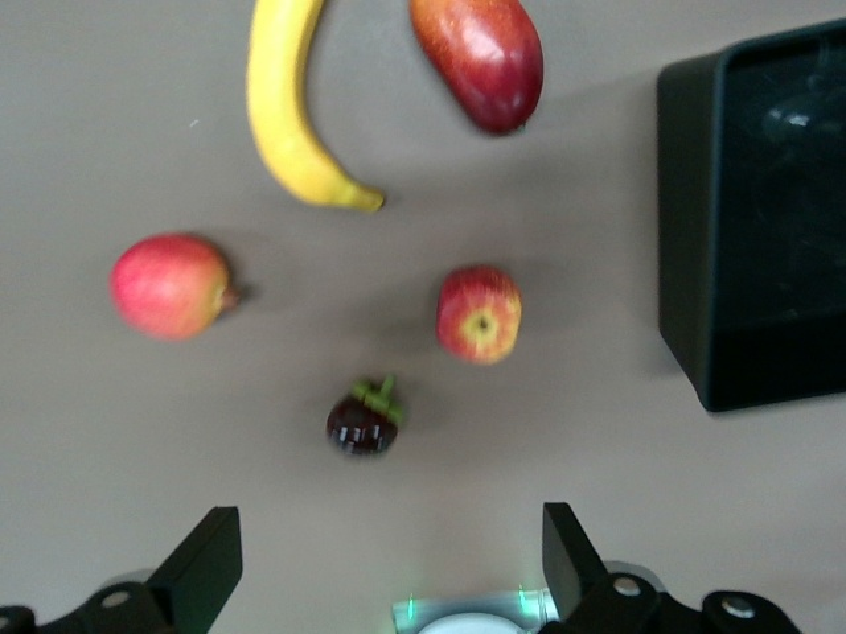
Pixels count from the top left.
Reading this photo right to left, which comes first, the oval fruit @ (168, 283) or the apple @ (480, 304)?
A) the oval fruit
B) the apple
B
Put a dot at the midpoint of the apple @ (480, 304) and the banana @ (292, 152): is the banana @ (292, 152) to the dot's left or right?
A) right
B) left
B
To bring the dark purple fruit @ (365, 419) into the middle of the view after focusing on the oval fruit @ (168, 283), should I tell the operator to pan right or left?
A) right
B) left
A
